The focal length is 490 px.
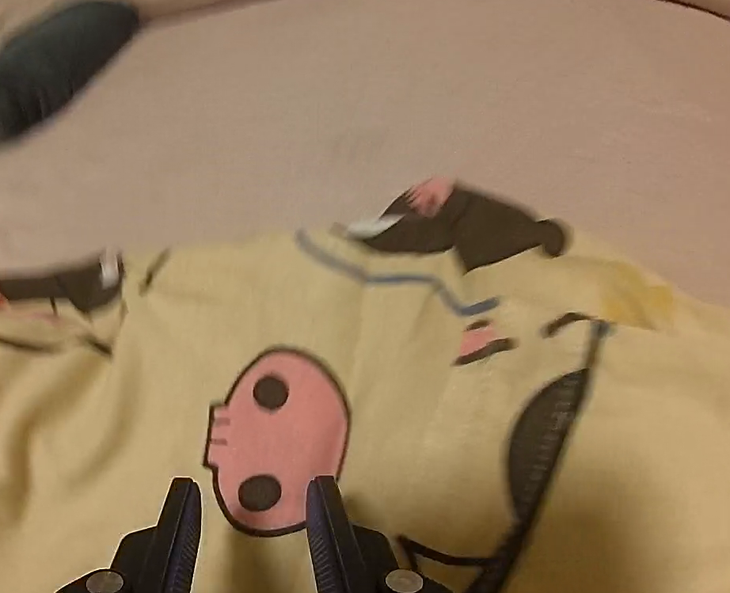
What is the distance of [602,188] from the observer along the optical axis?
0.18 meters

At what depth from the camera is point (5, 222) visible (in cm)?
28.9

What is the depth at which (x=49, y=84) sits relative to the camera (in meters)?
0.41

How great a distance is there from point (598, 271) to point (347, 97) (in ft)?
0.56

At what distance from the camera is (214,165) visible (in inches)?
9.64

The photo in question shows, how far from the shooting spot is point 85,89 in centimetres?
43.5

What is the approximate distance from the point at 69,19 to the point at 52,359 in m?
0.50

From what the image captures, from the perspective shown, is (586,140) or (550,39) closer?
(586,140)

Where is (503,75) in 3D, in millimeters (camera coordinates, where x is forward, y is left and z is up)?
(251, -83, 125)

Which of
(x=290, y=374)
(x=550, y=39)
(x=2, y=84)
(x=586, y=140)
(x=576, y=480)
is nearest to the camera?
(x=576, y=480)

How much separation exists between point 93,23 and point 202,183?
400 millimetres

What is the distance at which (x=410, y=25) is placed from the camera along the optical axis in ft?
1.04

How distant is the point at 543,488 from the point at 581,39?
0.29m

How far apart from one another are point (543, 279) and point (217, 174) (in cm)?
16.7

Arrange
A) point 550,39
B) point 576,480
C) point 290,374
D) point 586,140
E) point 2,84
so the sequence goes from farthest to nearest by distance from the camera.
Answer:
point 2,84 → point 550,39 → point 586,140 → point 290,374 → point 576,480

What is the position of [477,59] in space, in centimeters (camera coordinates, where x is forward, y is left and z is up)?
(26.8, -7.4, 14.3)

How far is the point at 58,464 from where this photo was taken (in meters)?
0.14

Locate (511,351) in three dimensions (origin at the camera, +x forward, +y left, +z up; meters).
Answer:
(0.135, -0.042, -0.015)

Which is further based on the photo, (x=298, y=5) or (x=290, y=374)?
(x=298, y=5)

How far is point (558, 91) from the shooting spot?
0.23m

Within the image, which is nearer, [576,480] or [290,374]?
[576,480]

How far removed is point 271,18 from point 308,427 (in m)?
0.40

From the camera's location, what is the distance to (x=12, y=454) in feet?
0.44
